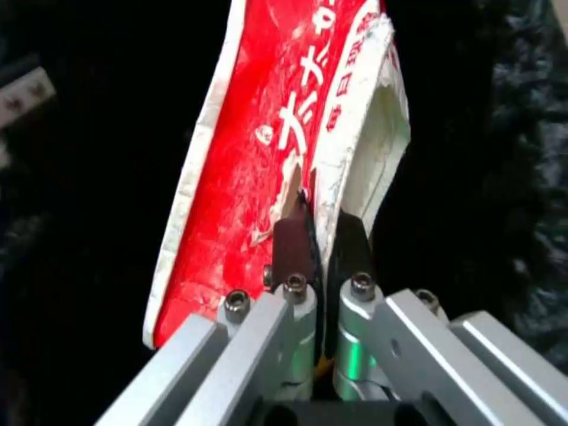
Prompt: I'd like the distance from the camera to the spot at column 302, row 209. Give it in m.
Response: About 0.12 meters.

